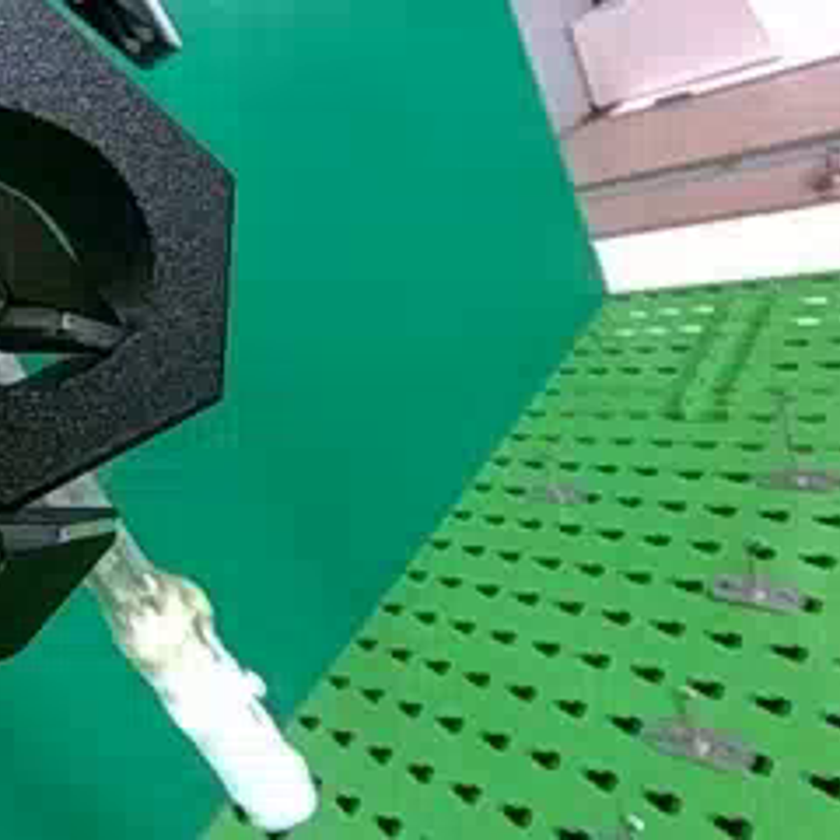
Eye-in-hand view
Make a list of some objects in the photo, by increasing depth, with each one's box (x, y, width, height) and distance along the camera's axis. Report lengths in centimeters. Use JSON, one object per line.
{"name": "metal pegboard hook", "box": [644, 686, 112, 88], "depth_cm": 57.3}
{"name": "metal pegboard hook", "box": [710, 539, 95, 73], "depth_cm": 65.1}
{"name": "metal pegboard hook", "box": [532, 441, 56, 67], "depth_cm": 87.9}

